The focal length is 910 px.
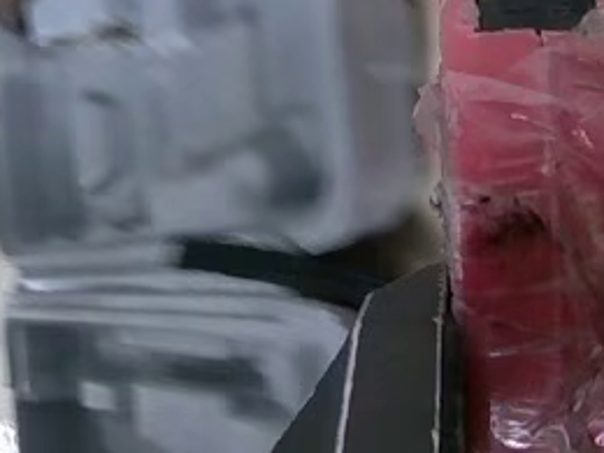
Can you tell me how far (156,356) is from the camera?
23.6cm

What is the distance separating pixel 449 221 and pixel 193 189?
12.6cm

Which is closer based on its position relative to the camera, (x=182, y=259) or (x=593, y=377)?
(x=593, y=377)

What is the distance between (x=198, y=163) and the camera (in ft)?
0.67

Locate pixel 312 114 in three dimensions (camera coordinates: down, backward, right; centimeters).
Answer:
(-2.0, -16.7, 0.2)

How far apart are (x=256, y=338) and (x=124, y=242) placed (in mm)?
61

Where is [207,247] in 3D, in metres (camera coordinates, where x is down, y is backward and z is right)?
(0.004, -0.191, -0.019)

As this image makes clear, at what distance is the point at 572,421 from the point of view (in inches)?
3.03

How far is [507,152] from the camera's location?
0.249 feet

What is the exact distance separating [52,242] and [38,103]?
0.04 metres

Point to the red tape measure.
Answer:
(542,140)

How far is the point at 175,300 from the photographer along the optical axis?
210mm

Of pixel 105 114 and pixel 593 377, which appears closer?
pixel 593 377

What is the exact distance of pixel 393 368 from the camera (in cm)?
7.2

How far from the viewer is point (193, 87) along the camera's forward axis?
20.2 centimetres

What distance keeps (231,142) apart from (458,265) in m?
0.12

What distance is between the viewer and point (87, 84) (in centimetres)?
25.4

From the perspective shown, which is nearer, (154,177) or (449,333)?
(449,333)
